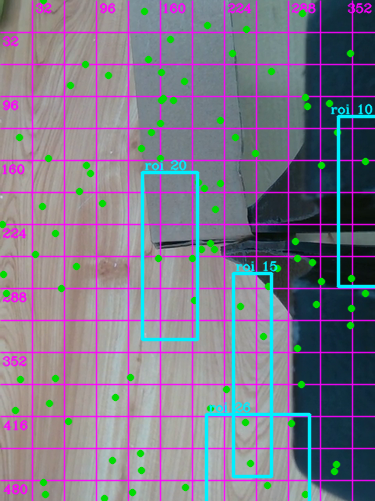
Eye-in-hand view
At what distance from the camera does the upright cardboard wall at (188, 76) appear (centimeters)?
12.5 centimetres
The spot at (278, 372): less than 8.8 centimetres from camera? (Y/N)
N
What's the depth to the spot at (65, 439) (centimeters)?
27.4 centimetres
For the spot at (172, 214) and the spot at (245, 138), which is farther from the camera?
the spot at (245, 138)
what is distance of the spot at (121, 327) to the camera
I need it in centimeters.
25.1 centimetres
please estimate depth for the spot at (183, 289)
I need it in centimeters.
23.4 centimetres
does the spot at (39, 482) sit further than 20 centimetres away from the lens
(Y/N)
Y
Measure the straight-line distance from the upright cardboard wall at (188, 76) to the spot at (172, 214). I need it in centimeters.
5.2 centimetres
